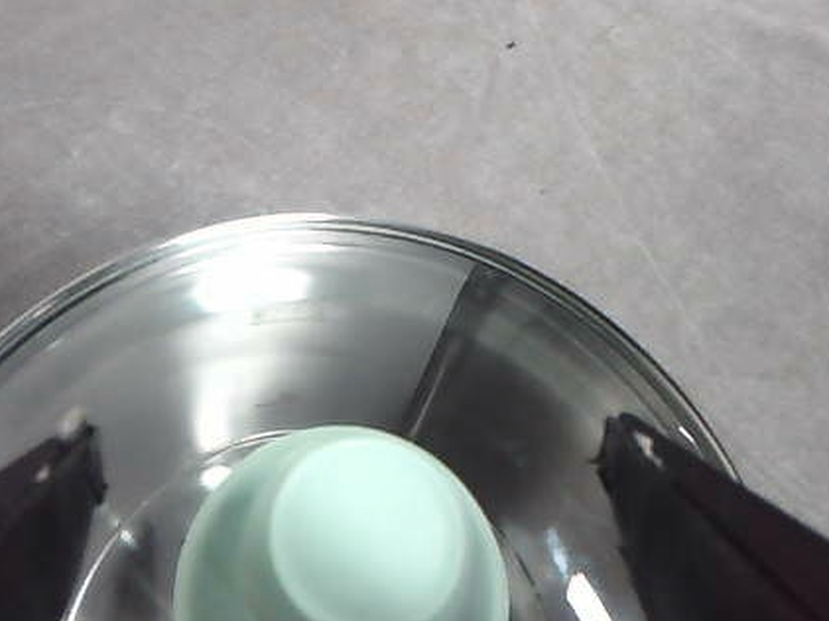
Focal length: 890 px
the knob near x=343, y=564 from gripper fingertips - 16mm
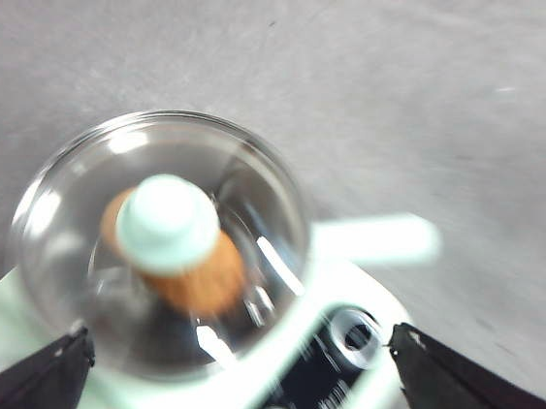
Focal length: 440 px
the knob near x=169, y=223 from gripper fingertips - 92mm
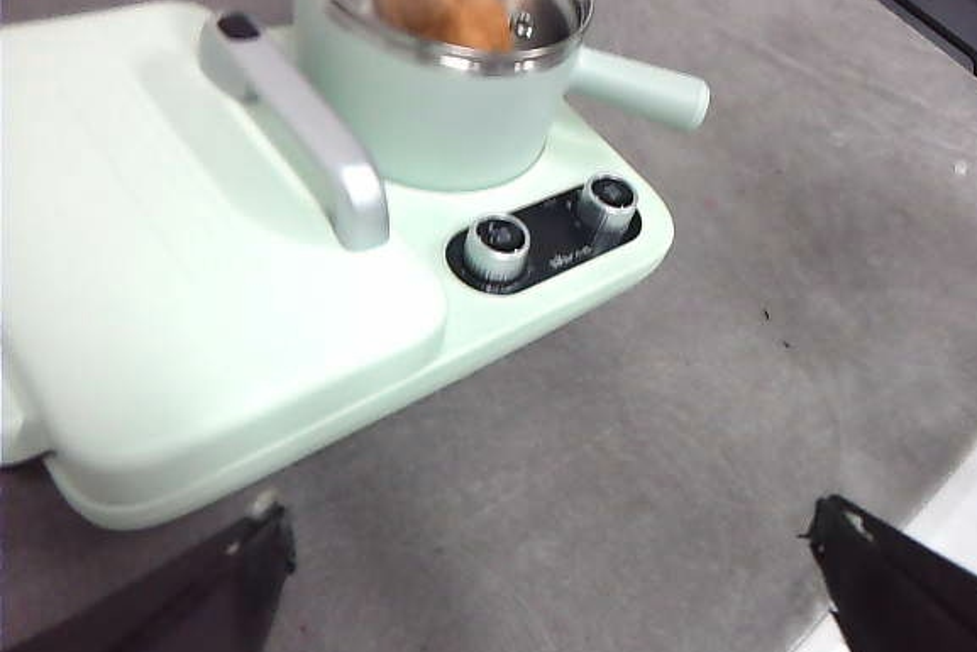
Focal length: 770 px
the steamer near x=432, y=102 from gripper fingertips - 301mm
